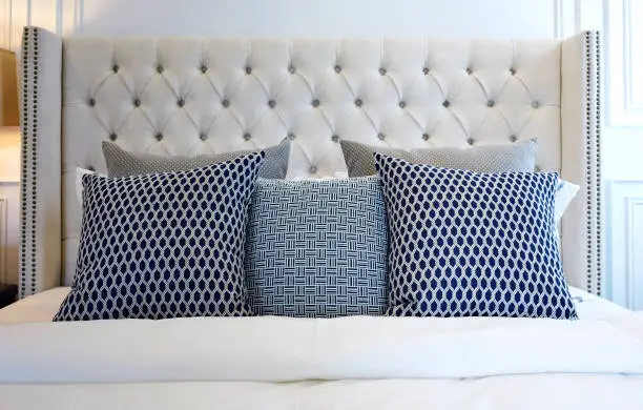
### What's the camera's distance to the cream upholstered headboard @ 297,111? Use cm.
286.5 centimetres

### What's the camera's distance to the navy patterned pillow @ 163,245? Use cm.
213.5 centimetres

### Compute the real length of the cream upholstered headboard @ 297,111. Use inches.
70.9 inches

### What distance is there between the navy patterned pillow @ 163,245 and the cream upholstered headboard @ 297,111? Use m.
0.879 metres

